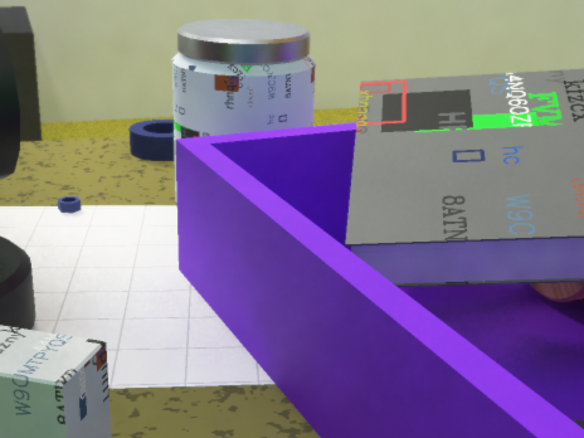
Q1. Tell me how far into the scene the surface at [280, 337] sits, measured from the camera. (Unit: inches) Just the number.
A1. 15.5

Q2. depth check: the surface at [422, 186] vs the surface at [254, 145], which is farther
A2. surface at [254, 145]

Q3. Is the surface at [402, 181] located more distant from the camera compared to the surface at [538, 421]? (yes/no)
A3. Yes

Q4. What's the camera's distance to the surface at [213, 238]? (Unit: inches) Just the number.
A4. 18.0

